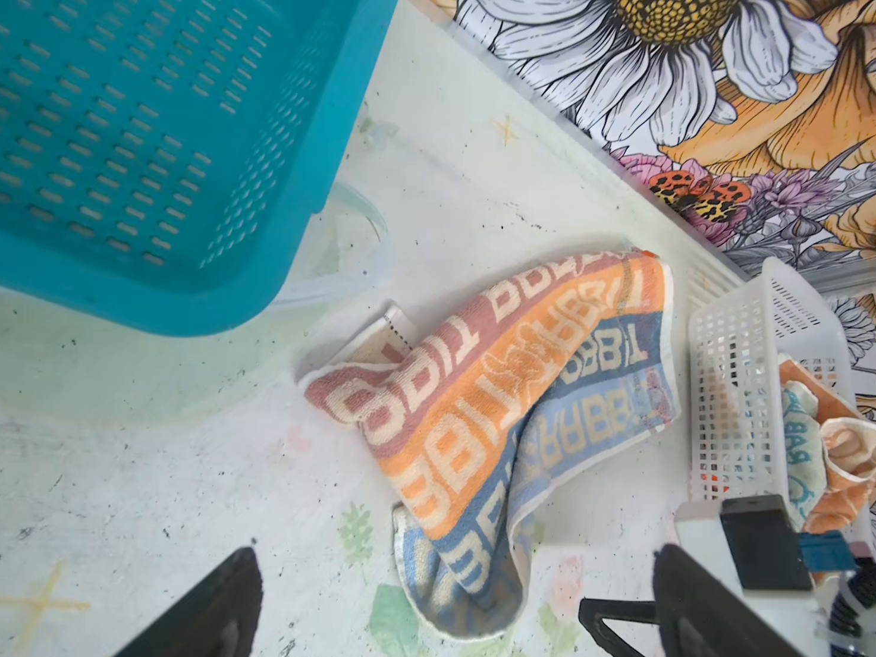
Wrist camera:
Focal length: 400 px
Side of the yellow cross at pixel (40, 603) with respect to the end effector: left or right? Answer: From what I can see, left.
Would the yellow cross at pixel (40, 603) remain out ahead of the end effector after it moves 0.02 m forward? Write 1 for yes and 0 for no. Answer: 1
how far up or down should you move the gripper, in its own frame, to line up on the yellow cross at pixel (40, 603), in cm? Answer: You'd move 8.4 cm down.
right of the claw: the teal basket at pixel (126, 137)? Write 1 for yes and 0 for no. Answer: 0
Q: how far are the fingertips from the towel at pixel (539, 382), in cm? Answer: 24.1 cm, roughly.
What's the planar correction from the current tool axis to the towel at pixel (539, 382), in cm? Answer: Move the gripper 6.8 cm right and 8.4 cm down.
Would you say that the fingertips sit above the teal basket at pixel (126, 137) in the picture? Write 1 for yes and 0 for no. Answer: 0.
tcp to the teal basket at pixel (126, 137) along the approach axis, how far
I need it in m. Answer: About 0.176 m, forward only.
